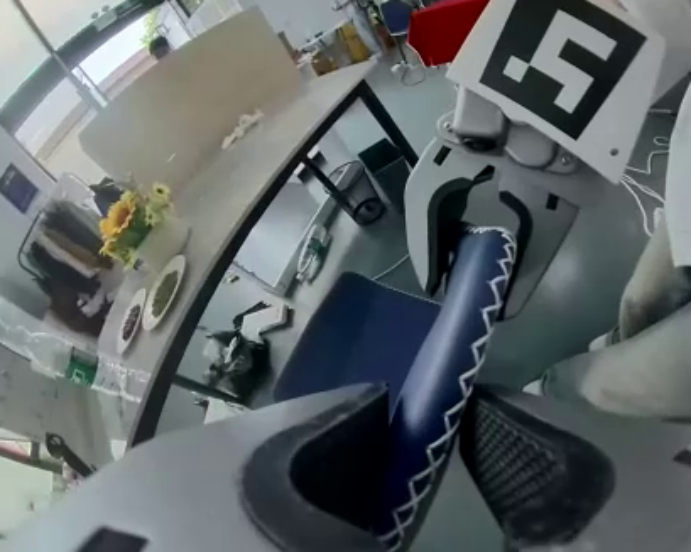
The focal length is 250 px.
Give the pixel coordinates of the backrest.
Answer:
(462, 311)

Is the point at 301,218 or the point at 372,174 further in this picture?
the point at 301,218

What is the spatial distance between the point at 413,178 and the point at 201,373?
6.314 feet

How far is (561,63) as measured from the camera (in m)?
0.05

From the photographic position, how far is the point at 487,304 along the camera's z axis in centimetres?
9.0

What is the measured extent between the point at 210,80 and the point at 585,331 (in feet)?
5.89

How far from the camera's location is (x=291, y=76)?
3.892 ft

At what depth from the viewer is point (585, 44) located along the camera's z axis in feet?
0.14

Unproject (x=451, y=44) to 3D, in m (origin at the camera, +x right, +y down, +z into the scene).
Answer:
(0.483, -1.245, 0.963)

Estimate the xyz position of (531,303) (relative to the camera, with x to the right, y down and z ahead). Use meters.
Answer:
(0.665, 0.113, 0.763)

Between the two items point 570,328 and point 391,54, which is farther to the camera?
point 391,54

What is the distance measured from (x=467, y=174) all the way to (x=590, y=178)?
7.0 cm

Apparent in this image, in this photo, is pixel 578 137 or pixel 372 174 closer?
pixel 578 137

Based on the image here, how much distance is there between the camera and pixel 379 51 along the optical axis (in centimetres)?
345.2

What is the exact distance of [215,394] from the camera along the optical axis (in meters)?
1.13

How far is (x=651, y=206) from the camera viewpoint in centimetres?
54.5

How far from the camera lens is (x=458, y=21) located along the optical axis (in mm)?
844

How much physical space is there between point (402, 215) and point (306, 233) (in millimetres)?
573
